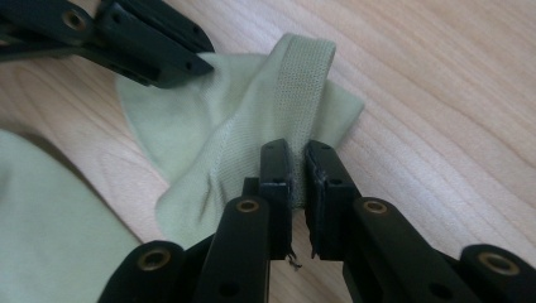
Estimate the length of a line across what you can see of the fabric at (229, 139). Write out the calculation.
True size ≈ 8.9 cm
Edges: (153, 163), (360, 100)
Size in the image = √((360 − 153)² + (163 − 100)²) = 216 px
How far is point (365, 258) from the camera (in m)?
0.06
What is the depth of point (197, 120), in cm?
10.5
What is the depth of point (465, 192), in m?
0.12
